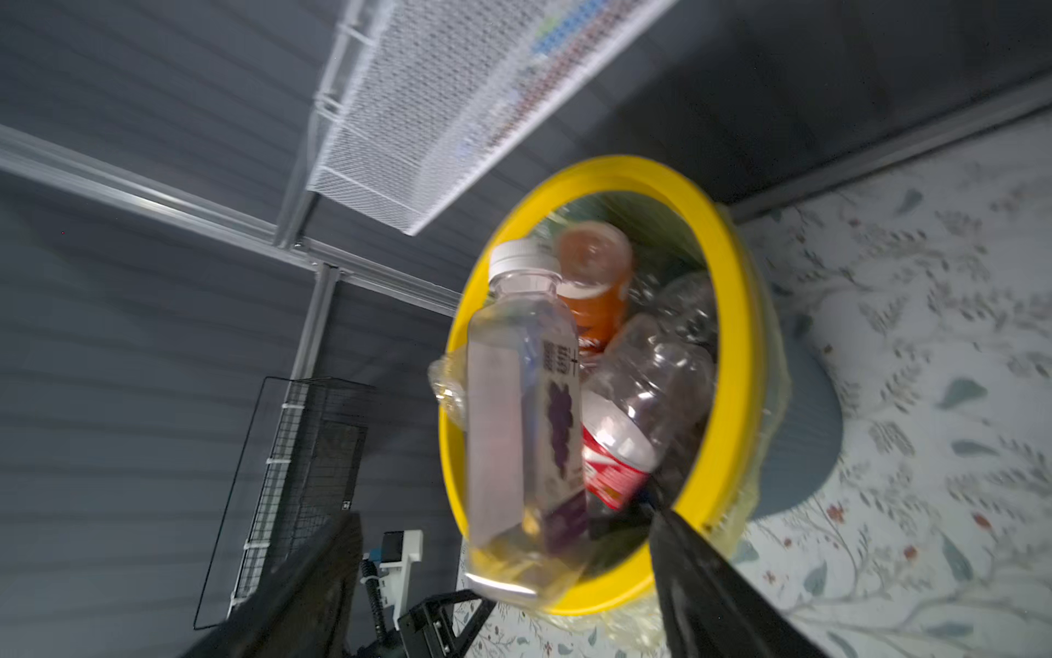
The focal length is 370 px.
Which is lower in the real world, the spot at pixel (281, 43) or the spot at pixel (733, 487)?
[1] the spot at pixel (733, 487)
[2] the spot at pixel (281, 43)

[1]

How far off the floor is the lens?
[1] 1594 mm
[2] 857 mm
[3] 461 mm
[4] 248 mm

[3]

